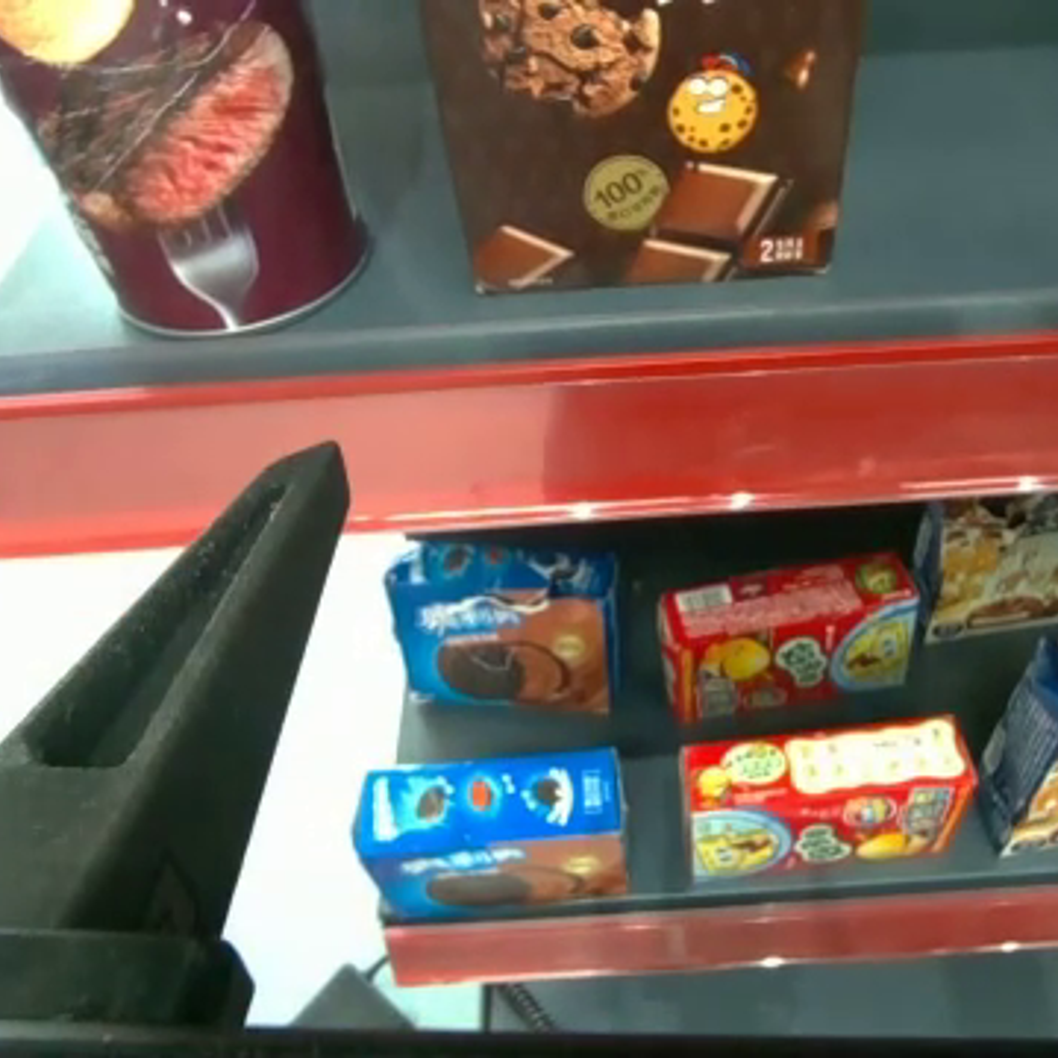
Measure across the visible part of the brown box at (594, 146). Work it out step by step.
Actual span: about 8.5 cm
Edges: (448, 146), (844, 146)
Apparent span = 844 - 448 = 396 px
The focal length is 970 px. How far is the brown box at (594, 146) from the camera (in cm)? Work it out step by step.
Depth = focal length * actual span / apparent span = 970 * 8.5 / 396 = 20.8 cm
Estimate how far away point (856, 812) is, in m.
0.48
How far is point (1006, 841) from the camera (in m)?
0.51
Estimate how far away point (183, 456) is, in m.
0.22
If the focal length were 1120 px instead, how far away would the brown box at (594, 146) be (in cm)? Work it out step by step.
Depth = focal length * actual span / apparent span = 1120 * 8.5 / 396 = 24.0 cm
